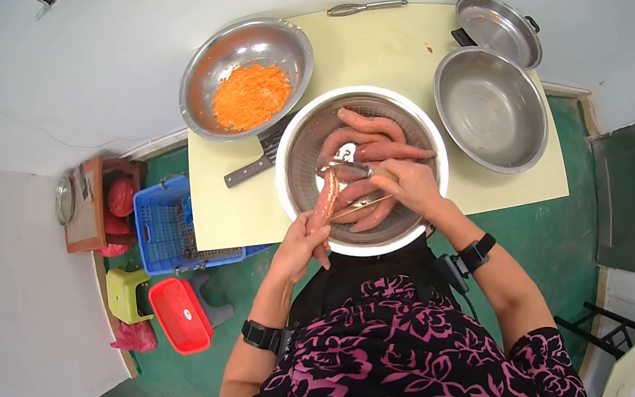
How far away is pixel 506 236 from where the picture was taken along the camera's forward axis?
107.6 cm

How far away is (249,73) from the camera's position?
576 mm

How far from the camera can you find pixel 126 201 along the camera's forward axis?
125.7cm

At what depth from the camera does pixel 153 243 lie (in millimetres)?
1100

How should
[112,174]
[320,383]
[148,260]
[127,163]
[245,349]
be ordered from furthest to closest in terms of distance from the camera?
[127,163]
[112,174]
[148,260]
[245,349]
[320,383]

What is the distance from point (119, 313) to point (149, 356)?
462 millimetres

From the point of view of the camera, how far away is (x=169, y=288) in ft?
3.650

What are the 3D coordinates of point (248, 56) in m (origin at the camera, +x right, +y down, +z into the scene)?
(-0.168, -0.347, 0.548)

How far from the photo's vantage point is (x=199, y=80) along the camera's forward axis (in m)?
0.549

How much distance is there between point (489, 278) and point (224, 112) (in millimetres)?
627

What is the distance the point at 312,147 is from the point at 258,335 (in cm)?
36.2

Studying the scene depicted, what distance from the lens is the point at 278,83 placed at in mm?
571

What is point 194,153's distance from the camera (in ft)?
1.949

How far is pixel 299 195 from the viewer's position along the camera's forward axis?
1.612 ft

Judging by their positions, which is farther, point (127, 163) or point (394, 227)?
point (127, 163)

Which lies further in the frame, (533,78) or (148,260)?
(148,260)

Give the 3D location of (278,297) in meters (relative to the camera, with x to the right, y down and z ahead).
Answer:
(-0.055, 0.139, 0.347)

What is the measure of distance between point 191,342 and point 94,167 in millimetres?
1065

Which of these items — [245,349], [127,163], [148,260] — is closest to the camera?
[245,349]

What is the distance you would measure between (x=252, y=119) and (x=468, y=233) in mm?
499

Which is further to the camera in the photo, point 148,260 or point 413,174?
point 148,260

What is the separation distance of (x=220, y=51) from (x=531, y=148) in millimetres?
779

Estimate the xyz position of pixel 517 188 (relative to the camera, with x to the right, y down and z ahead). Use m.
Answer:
(0.483, -0.032, 0.491)
